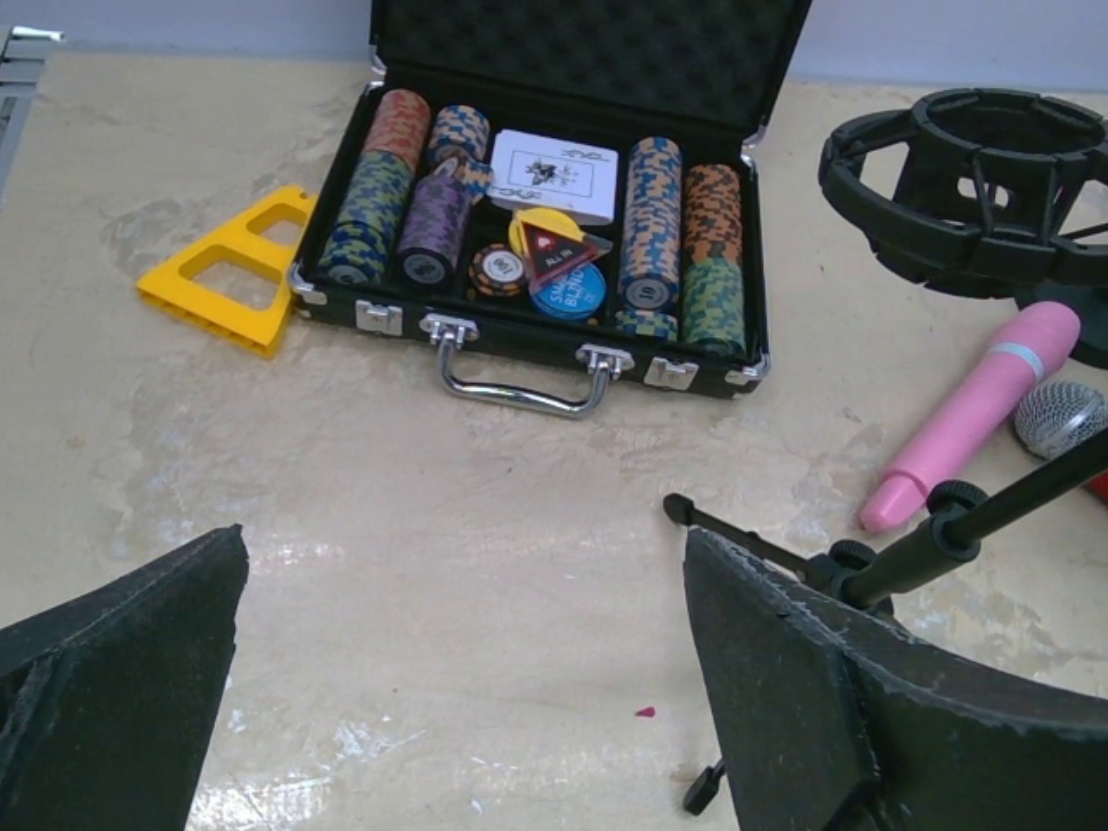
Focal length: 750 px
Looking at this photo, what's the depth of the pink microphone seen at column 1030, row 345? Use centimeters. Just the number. 49.4
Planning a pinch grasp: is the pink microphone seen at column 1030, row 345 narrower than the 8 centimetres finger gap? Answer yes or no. Yes
